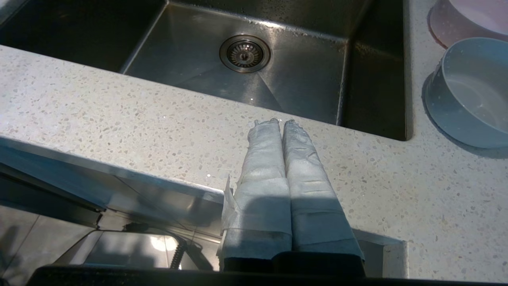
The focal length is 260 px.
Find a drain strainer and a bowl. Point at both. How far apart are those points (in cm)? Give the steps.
Drain strainer: pixel (244, 53), depth ≈ 62.2 cm
Bowl: pixel (466, 92), depth ≈ 29.9 cm
Offset in the image plane ≈ 32.1 cm
Depth offset = 62.2 - 29.9 = 32.3 cm
Distance = √(offset in the image plane² + depth offset²) = √(32.1² + 32.3²) = 45.5 cm
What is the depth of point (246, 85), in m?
0.580
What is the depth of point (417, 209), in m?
0.235
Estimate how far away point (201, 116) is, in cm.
26.4
